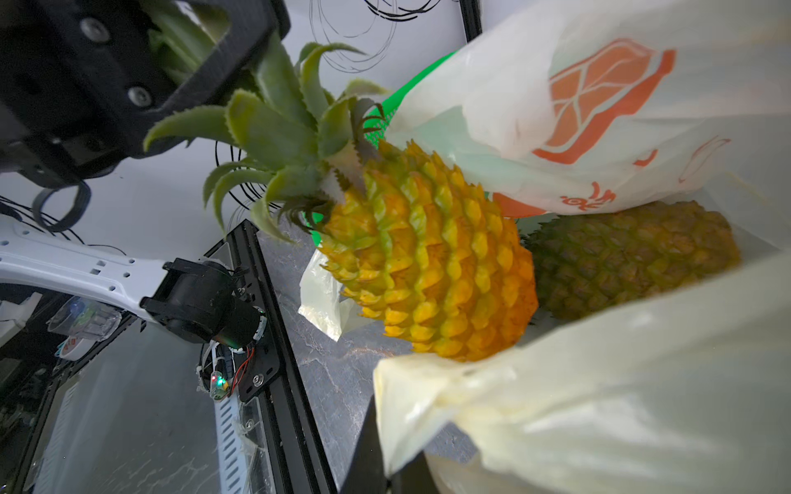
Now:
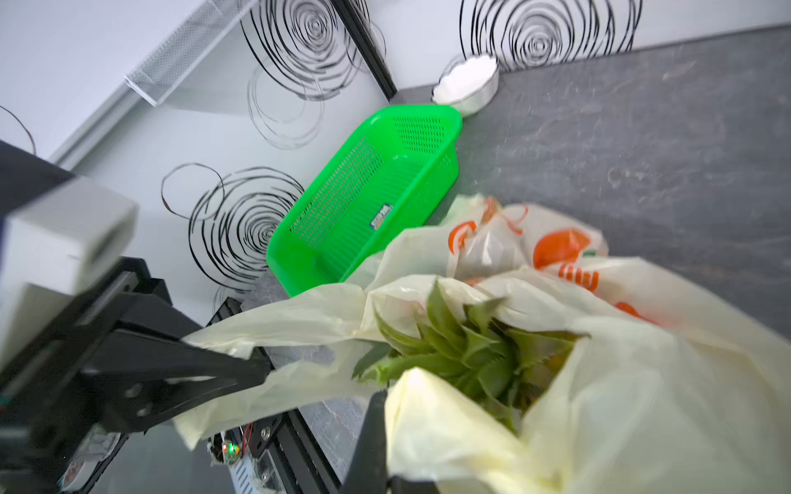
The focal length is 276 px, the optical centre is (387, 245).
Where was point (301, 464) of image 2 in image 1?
[289, 427]
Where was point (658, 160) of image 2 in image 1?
out of view
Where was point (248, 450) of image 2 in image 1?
[236, 390]
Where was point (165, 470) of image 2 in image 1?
[153, 375]
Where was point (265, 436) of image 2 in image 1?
[256, 383]
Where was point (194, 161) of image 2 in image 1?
hidden
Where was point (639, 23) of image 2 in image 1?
out of view
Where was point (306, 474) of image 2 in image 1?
[292, 440]
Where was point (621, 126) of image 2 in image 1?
out of view
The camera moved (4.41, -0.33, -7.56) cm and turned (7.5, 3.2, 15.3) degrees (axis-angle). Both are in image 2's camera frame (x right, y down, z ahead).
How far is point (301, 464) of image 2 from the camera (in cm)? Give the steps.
Same point in image 1: (289, 427)
Lens distortion: small, but non-square pixels can throw off triangulation
Estimated depth ≈ 37.4 cm
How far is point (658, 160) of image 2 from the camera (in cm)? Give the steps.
Same point in image 1: out of view, so can't triangulate
Estimated depth ≈ 33.0 cm
